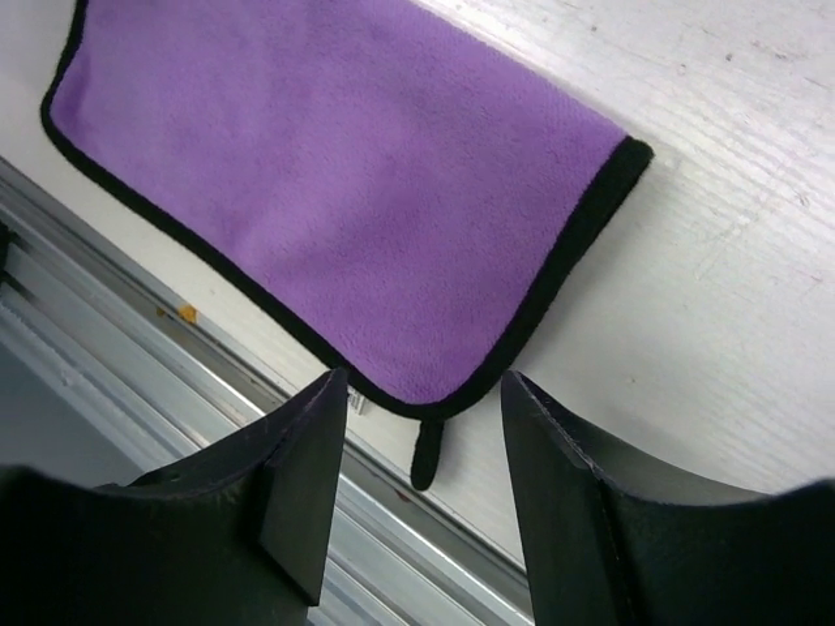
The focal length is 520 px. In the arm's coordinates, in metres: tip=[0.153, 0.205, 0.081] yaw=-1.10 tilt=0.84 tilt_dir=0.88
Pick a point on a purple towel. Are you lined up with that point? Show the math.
Purple towel: at (393, 185)
Spot straight below the gripper: (486, 349)
Error right in the image ≈ -0.041 m
Error up in the image ≈ 0.066 m
Image right, in the arm's axes = (cos(yaw), sin(yaw)) = (cos(-1.10), sin(-1.10)) = (0.454, -0.891)
Image up, in the arm's axes = (-sin(yaw), cos(yaw)) = (0.891, 0.454)
Move = error right × image right + error up × image up = -0.041 × (0.454, -0.891) + 0.066 × (0.891, 0.454) = (0.040, 0.066) m
Goal = tip + move = (0.153, 0.205) + (0.040, 0.066) = (0.193, 0.271) m
Length of the move = √(0.040² + 0.066²) = 0.077 m
Lined up (within 0.02 m)? 0.077 ≥ 0.02, so no
